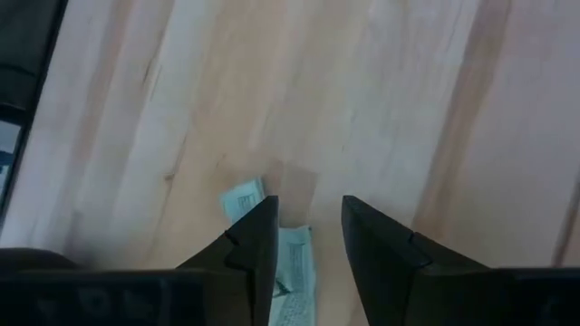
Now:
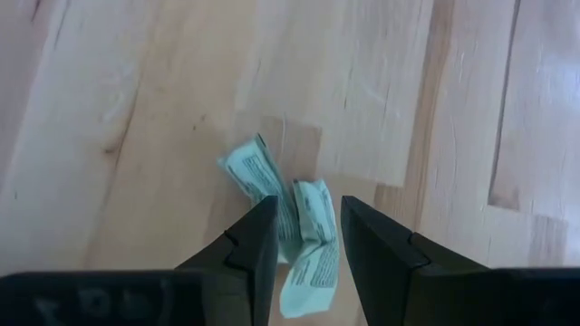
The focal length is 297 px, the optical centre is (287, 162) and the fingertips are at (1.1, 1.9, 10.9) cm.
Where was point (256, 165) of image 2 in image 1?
[251, 202]
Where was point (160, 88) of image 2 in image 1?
[201, 130]
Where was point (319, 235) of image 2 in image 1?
[281, 286]
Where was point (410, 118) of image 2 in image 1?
[421, 167]
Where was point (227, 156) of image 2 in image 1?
[228, 191]
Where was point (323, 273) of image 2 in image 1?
[288, 321]
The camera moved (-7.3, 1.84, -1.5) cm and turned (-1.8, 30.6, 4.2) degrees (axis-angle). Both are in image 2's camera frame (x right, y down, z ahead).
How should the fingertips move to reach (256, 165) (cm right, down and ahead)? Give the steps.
Match in image 1: (251, 202)
Lens distortion: small
Corrected for the turn = (251, 202) rotated by (1.8, -30.6, -4.2) degrees = (64, 211)
Disparity in x = 64 - 256 = -192 px
Pixels from centre = 64 - 287 = -223 px
Depth = (focal length * move right - pixels from centre * move ahead) / disparity = (297 * (-7.3) - (-223) * (-1.5)) / (-192) = (-2168.1 - 334.5) / (-192) = -2502.6 / (-192) = 13.0 cm
Right of the camera = (x - centre x) * depth / focal length = (256 - 287) * 13.0 / 297 = -1.4 cm
Down from the camera = (y - centre y) * depth / focal length = (165 - 162) * 13.0 / 297 = 0.1 cm
From the fingertips = (right, down, depth) - fingertips = (-1.4, 0.1, 13.0) - (1.1, 1.9, 10.9) = (-2.5, -1.8, 2.1) cm
Would closing now pinch that exact spot? no
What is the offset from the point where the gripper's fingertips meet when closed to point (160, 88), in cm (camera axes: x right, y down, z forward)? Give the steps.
Match in image 1: (201, 130)
Lens distortion: small
Corrected for the turn = (201, 130) rotated by (1.8, -30.6, -4.2) degrees = (-34, 122)
Disparity in x = -34 - 160 = -194 px
Pixels from centre = -34 - 287 = -321 px
Depth = (focal length * move right - pixels from centre * move ahead) / disparity = (297 * (-7.3) - (-321) * (-1.5)) / (-194) = (-2168.1 - 481.5) / (-194) = -2649.6 / (-194) = 13.7 cm
Right of the camera = (x - centre x) * depth / focal length = (160 - 287) * 13.7 / 297 = -5.9 cm
Down from the camera = (y - centre y) * depth / focal length = (88 - 162) * 13.7 / 297 = -3.4 cm
From the fingertips = (right, down, depth) - fingertips = (-5.9, -3.4, 13.7) - (1.1, 1.9, 10.9) = (-7.0, -5.3, 2.8) cm
Would closing now pinch that exact spot? no
